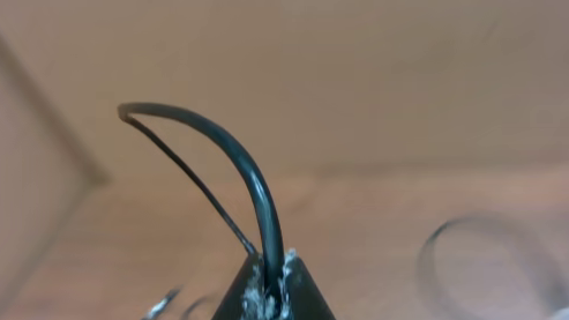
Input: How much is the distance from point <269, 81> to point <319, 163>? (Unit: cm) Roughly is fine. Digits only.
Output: 17
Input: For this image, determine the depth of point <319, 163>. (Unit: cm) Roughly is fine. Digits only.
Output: 62
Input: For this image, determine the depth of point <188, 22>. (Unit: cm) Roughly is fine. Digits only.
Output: 49
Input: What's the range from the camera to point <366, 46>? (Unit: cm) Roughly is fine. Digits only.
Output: 46
